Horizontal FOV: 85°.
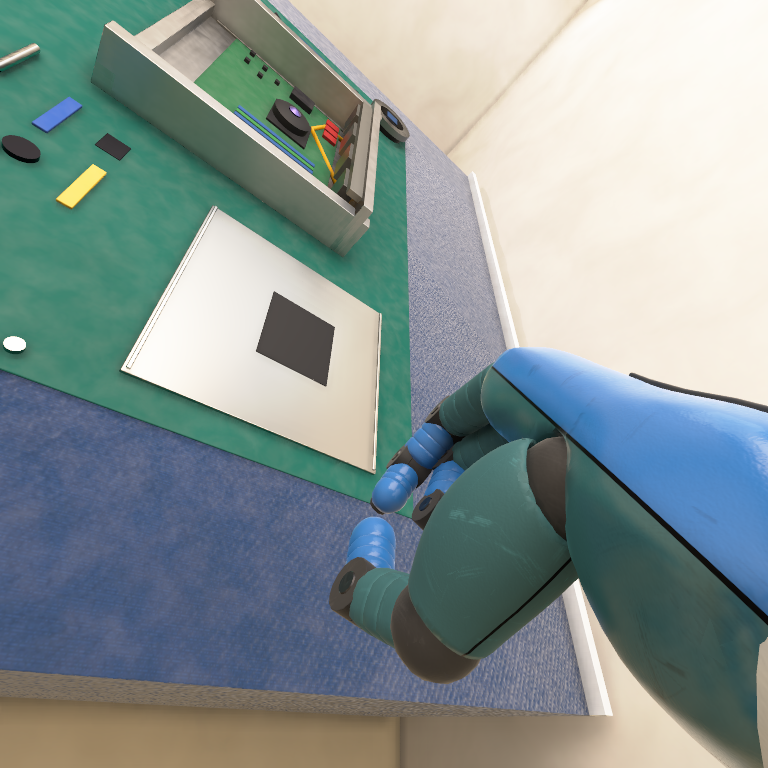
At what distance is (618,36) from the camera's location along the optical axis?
6.896 ft

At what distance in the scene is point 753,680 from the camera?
4.5 centimetres

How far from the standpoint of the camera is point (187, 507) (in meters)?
0.593

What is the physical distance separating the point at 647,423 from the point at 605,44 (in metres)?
2.940

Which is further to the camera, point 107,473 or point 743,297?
point 743,297

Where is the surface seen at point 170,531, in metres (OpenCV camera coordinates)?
(-0.286, 0.198, 0.564)

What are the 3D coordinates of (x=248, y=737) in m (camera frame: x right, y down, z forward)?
(-0.356, 0.929, 1.107)

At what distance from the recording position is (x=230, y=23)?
1.349 metres

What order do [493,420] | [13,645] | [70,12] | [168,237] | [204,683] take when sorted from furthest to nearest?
[70,12] → [168,237] → [204,683] → [13,645] → [493,420]

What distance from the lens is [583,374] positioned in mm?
94

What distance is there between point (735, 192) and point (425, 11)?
227.9cm

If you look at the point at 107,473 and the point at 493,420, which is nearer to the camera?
the point at 493,420

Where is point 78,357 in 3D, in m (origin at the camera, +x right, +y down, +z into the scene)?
(-0.429, -0.037, 0.592)

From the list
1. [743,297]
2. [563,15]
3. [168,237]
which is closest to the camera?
[168,237]

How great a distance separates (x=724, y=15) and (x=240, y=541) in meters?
2.440

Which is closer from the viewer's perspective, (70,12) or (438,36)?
(70,12)

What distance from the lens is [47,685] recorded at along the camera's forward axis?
1.864 ft

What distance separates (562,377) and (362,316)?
1.008 metres

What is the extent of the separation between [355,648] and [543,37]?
11.257 feet

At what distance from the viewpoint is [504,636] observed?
8.7 cm

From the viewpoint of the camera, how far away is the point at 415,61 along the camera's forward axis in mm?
2758

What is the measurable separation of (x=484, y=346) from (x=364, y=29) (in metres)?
2.415

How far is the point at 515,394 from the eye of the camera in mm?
107
